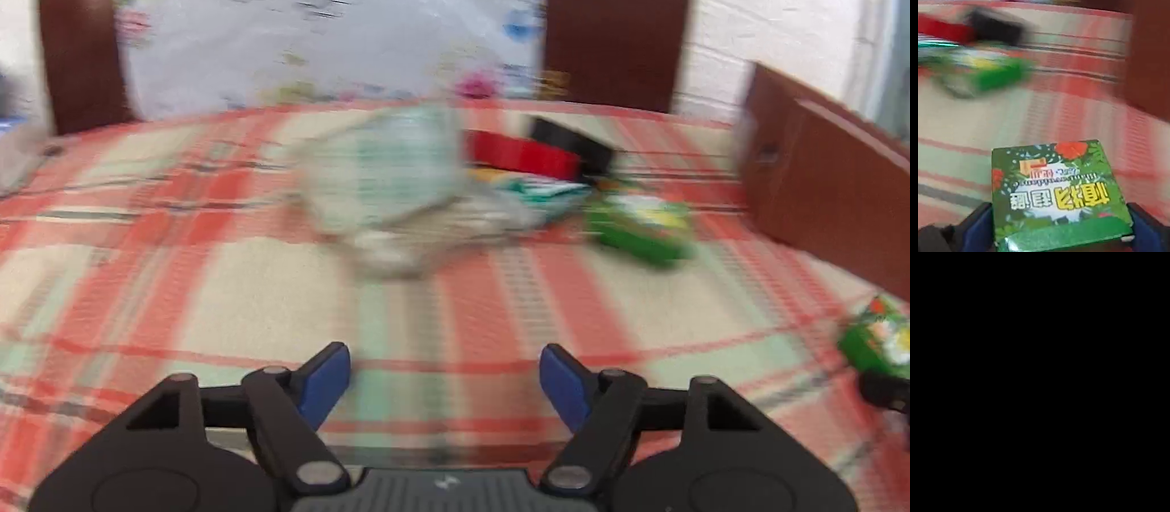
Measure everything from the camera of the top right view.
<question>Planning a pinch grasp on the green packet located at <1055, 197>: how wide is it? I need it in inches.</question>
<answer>Approx. 2.1 in</answer>
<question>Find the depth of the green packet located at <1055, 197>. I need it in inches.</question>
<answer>Approx. 5.1 in</answer>
